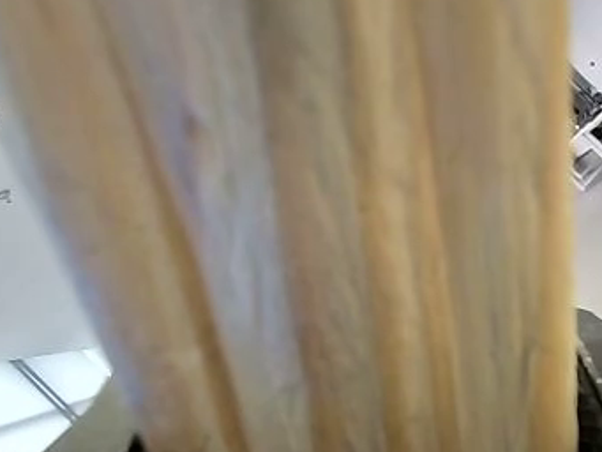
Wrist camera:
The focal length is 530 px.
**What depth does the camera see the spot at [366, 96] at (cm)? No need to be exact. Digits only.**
5

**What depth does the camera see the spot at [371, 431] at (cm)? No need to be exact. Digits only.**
5

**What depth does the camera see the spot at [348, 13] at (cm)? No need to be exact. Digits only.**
5

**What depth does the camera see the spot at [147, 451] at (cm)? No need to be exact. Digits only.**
6

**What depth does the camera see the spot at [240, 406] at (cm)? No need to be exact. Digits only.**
6

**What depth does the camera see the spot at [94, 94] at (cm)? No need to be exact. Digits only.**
5

